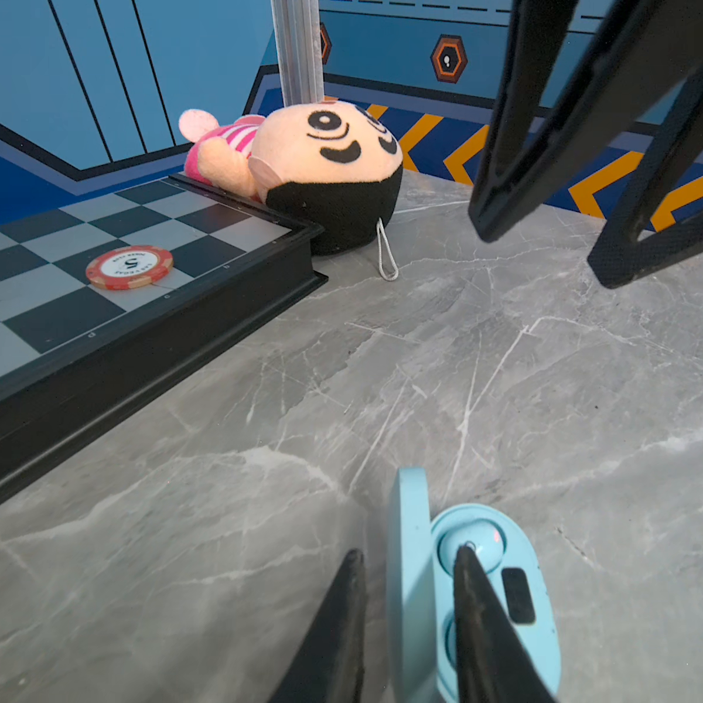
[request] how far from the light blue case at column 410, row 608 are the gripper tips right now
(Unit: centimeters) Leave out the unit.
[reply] 2.3
